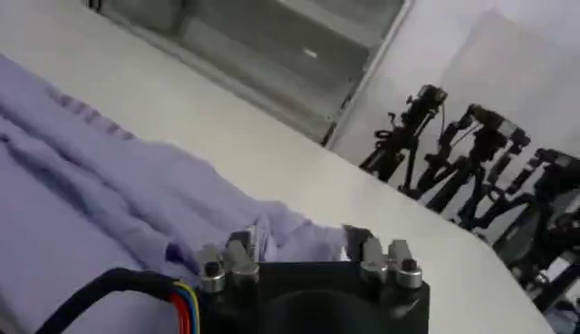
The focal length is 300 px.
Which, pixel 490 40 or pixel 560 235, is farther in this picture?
pixel 490 40

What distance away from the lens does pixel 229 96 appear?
67.0cm

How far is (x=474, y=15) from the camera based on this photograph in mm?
1362

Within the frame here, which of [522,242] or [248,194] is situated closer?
[248,194]

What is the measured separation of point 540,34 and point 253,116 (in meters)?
1.469

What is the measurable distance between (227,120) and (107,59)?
0.748 feet

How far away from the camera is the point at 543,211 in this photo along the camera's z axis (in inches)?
42.07

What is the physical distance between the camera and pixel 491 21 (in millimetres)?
1355

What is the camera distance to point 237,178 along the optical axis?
1.179 feet

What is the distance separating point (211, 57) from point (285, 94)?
1.261 ft

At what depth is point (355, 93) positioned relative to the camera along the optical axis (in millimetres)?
1300

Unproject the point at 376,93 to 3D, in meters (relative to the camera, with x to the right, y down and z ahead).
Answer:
(0.373, -0.354, 1.347)

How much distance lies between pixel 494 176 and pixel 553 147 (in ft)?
1.815

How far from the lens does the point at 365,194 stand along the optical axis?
53.6 cm

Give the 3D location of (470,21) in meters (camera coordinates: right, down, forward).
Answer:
(0.817, -0.697, 1.370)

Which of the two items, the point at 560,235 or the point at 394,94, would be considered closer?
the point at 560,235

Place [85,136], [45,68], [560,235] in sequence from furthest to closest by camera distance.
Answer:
1. [560,235]
2. [45,68]
3. [85,136]

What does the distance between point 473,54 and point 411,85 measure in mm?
345

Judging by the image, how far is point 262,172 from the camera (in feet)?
1.341

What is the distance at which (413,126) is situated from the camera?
3.293 ft

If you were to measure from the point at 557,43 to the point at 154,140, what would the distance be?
5.716ft

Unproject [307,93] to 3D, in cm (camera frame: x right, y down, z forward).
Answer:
(6.6, -37.2, 140.5)

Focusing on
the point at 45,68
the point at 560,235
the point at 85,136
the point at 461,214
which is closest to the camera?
the point at 85,136
